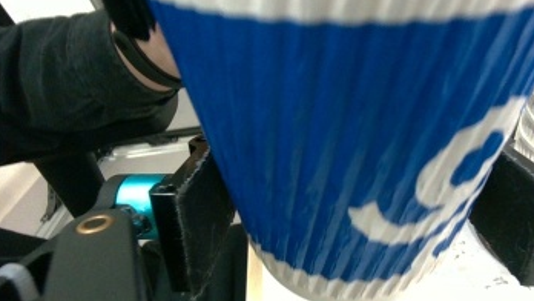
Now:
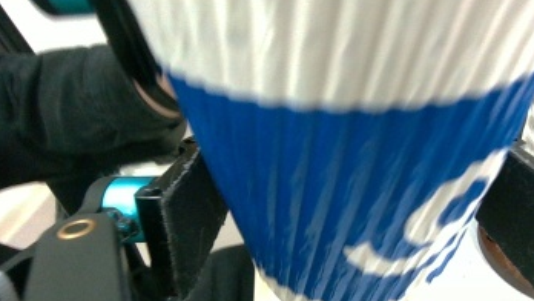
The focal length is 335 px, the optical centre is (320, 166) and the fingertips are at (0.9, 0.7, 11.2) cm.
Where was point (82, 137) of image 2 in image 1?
[67, 113]
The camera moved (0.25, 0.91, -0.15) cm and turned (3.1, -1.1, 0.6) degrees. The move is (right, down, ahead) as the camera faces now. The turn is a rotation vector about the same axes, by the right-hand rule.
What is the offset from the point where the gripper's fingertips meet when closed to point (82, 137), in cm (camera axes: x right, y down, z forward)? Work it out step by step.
Same point in image 1: (67, 113)
Lens distortion: small
Corrected for the turn = (67, 113) rotated by (-3.1, 1.1, -0.6) degrees = (78, 135)
Parallax in x = 78 - 82 = -4 px, too small to triangulate
Estimated depth ≈ 27.5 cm
Right of the camera ≈ -19.8 cm
Down from the camera ≈ -2.4 cm
From the fingertips = (right, down, depth) - fingertips = (-19.8, -2.4, 27.5) - (0.9, 0.7, 11.2) = (-20.7, -3.1, 16.3) cm
Is that point where the fingertips would close? no
